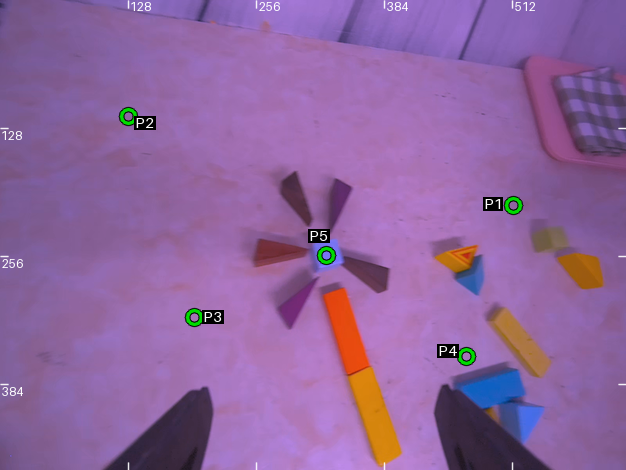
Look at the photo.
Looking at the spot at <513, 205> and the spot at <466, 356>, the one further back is the spot at <513, 205>.
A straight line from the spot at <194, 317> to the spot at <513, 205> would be 482 mm long.
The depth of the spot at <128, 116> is 346 mm.
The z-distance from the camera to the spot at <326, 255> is 305 mm.
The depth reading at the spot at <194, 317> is 287 mm.
